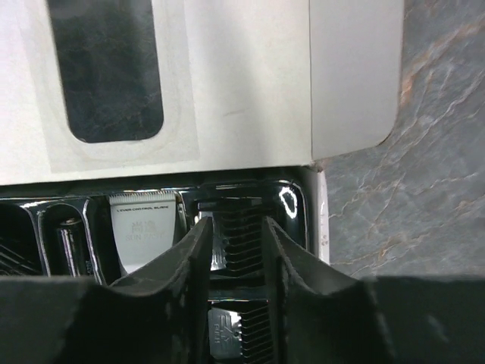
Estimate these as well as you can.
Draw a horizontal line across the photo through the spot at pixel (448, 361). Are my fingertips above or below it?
above

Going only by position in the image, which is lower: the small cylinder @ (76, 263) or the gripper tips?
the small cylinder @ (76, 263)

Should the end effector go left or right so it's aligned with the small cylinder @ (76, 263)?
left

